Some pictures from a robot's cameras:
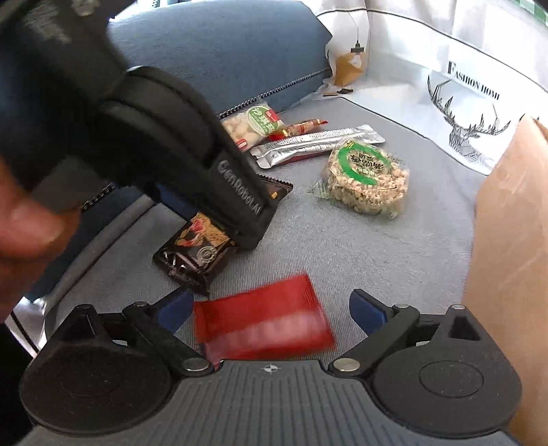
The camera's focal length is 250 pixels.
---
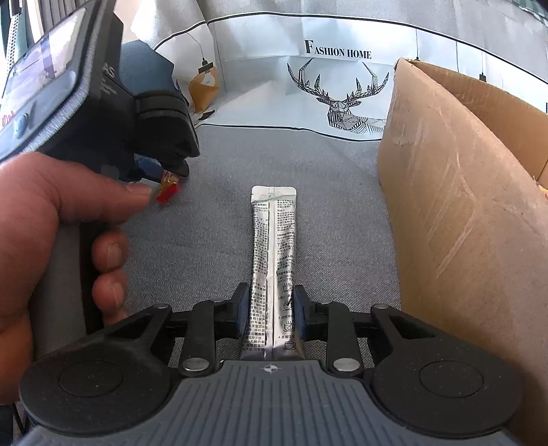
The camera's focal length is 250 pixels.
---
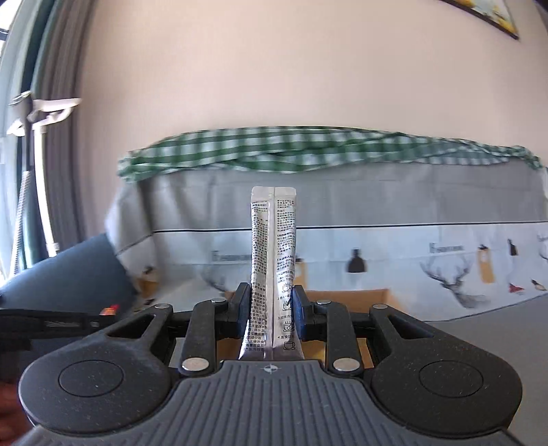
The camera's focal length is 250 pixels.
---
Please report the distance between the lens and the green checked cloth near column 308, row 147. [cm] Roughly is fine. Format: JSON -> {"value_cm": 66}
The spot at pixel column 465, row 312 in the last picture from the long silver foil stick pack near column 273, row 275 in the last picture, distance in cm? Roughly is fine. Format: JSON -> {"value_cm": 63}
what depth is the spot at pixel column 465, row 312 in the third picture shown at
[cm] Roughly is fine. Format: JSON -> {"value_cm": 48}
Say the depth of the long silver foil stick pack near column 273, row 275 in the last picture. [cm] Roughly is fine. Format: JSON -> {"value_cm": 12}
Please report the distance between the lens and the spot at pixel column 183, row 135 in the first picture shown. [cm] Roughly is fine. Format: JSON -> {"value_cm": 7}
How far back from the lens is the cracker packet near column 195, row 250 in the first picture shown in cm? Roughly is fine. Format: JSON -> {"value_cm": 16}
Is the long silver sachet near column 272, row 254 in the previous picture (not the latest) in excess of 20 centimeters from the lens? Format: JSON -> {"value": false}
